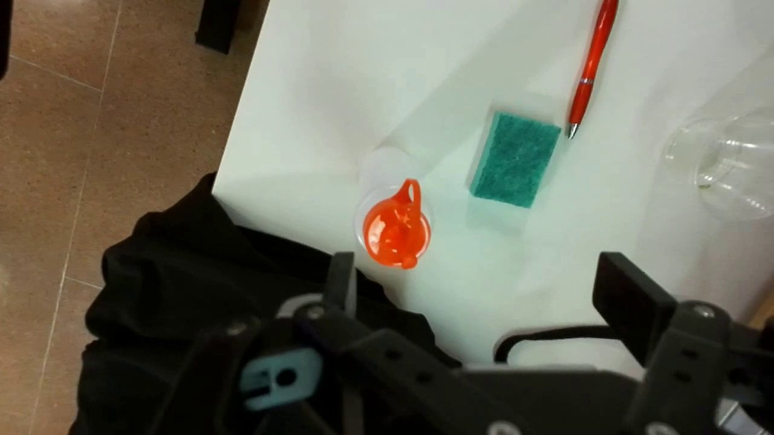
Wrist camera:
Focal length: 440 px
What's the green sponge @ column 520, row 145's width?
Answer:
around 6.3cm
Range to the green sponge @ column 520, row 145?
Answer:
around 41.4cm
